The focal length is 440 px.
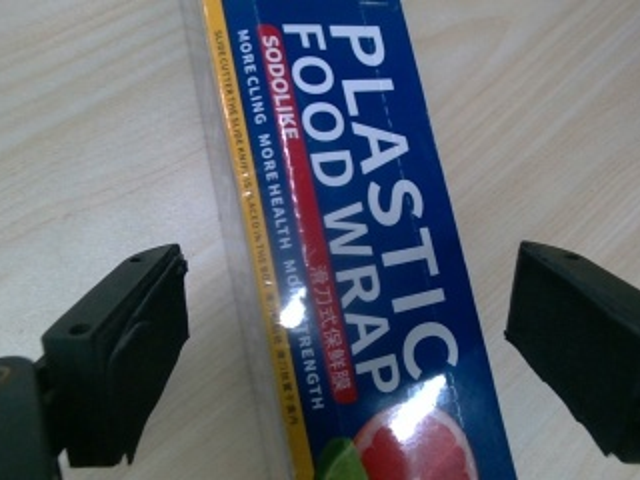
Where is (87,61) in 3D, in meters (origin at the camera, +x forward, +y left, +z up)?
(0.141, 0.077, 0.059)

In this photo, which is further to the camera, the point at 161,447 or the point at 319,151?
the point at 161,447

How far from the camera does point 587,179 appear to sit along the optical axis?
184 millimetres

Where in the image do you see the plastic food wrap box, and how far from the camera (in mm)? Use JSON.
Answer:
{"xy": [353, 241], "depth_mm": 96}

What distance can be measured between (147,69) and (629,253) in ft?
0.661

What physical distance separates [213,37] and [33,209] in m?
0.081

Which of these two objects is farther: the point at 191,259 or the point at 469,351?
the point at 191,259

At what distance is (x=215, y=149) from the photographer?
5.26 inches

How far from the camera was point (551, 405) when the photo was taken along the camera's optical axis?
0.539 feet

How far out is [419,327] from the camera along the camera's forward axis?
0.098 m

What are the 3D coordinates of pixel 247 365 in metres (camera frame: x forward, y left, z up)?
(0.140, 0.024, -0.041)

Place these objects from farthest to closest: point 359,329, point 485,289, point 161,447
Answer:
point 485,289, point 161,447, point 359,329

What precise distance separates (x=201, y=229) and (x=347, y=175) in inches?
2.54

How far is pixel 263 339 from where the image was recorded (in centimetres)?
9.6

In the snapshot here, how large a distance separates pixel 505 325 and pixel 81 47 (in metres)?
0.179

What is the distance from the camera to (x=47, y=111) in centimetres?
13.6

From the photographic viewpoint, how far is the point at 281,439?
92 millimetres

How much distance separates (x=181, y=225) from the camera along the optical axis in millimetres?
141
